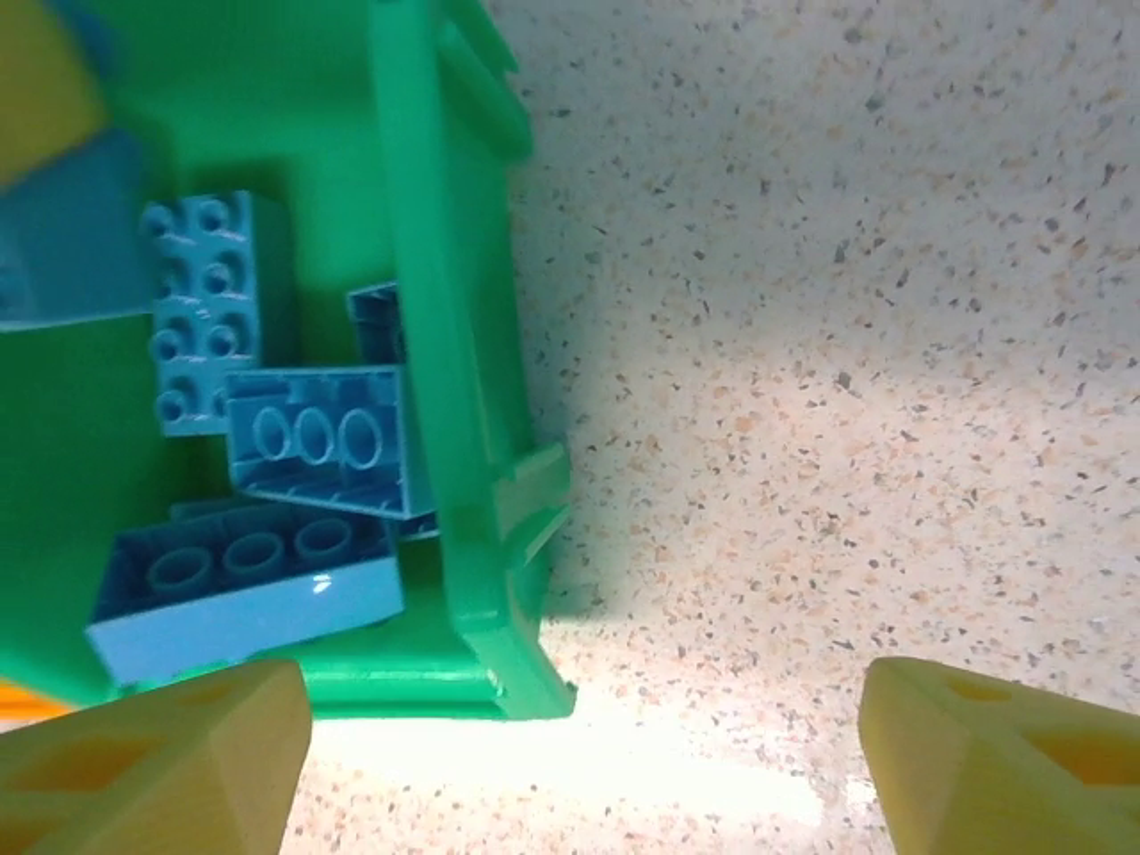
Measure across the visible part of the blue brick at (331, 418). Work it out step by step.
True size ≈ 3.1 cm
Endpoints: (331, 369), (331, 508)
Size in pixels = 508 - 369 = 139 px
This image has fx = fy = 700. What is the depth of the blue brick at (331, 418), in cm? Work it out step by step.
Depth = focal length × true size / size in pixels = 700 × 3.1 / 139 = 15.6 cm
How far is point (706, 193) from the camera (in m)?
0.179
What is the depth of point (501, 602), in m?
0.116
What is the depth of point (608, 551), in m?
0.191
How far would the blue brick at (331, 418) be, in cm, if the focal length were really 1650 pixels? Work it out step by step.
Depth = focal length × true size / size in pixels = 1650 × 3.1 / 139 = 36.8 cm
